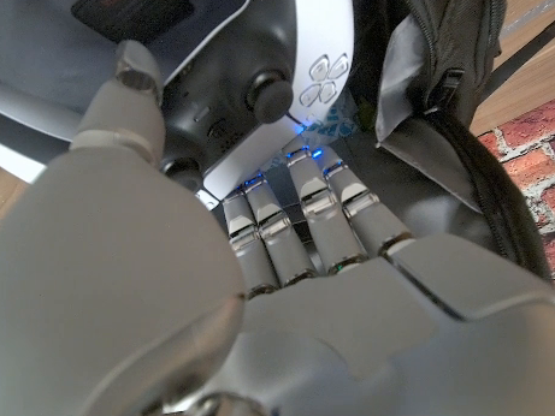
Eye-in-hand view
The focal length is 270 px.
Work out how far the spot at pixel <506, 31> is from the spot at pixel <88, 40>. Measure in inches. Roughly is fine. Return JSON. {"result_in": 18}
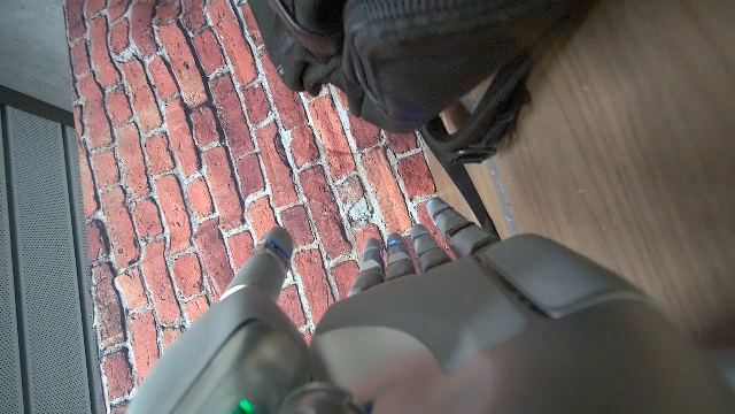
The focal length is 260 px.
Work out how far the spot at pixel <271, 107> is from the spot at pixel <78, 176>. Measure in inches. Roughly is fine. Return JSON. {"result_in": 56}
